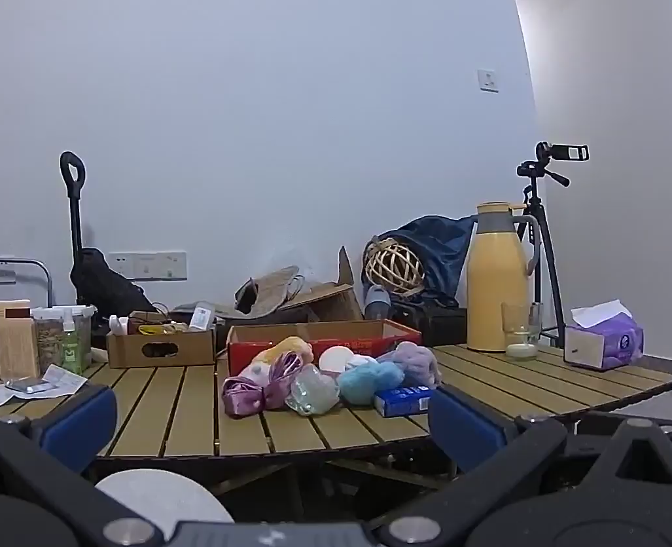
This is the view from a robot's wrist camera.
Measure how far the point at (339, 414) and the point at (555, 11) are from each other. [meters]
About 3.31 m
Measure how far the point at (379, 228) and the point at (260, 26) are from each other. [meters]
About 0.84 m
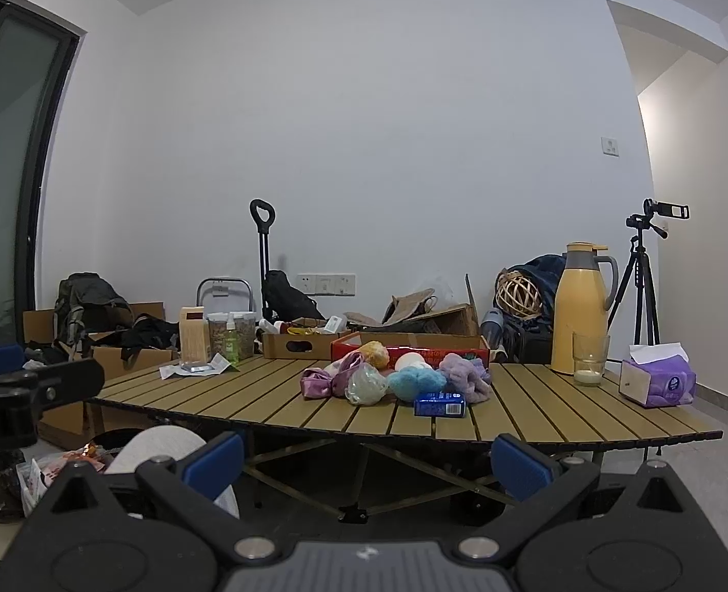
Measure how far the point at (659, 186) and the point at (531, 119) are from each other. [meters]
About 1.74 m
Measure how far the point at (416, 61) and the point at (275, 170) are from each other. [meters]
About 0.84 m
